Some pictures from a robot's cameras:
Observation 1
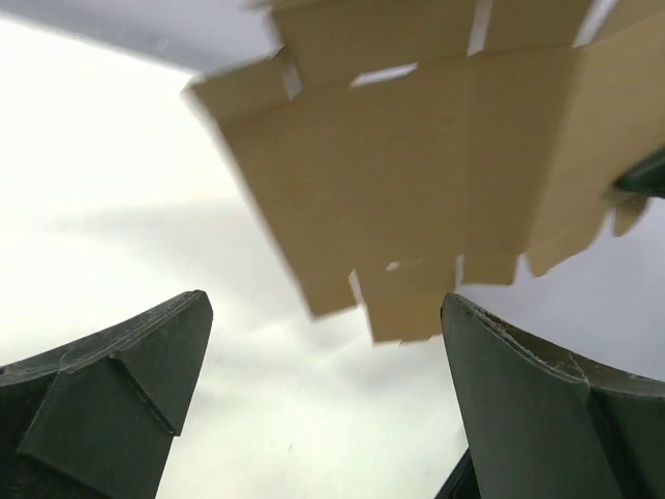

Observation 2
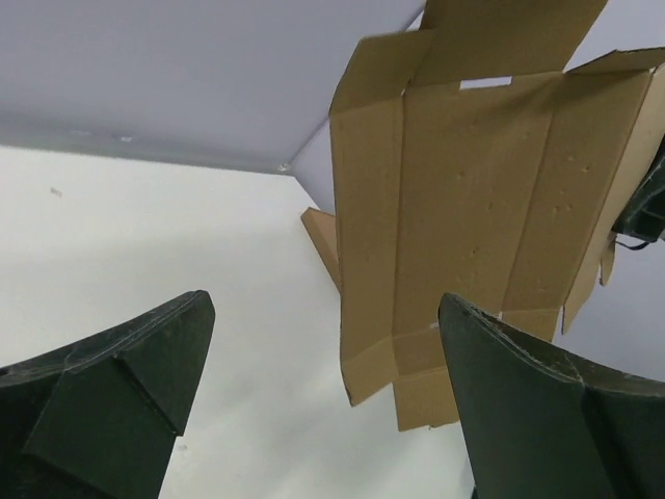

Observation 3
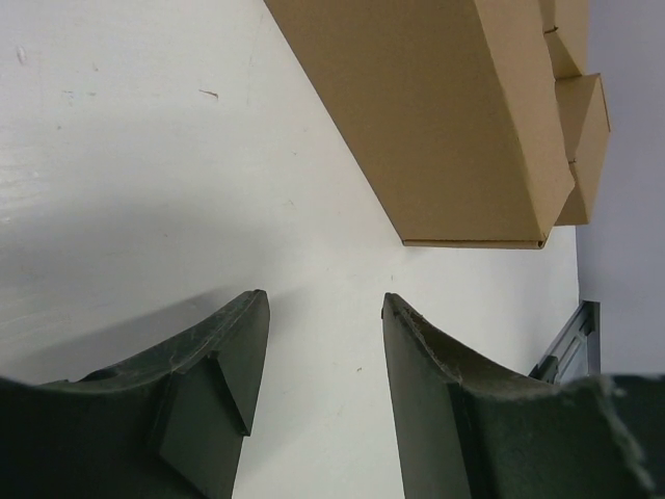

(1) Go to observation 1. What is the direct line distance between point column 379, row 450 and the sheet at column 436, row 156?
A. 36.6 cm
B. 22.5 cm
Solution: A.
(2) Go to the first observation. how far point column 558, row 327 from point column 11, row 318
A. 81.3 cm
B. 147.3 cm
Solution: A.
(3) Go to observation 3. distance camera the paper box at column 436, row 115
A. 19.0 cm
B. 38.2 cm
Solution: A.
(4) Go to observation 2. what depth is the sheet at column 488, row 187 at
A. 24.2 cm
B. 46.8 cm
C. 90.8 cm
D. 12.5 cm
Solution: A.
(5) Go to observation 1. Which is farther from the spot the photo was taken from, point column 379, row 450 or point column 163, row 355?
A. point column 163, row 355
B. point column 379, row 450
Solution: B.
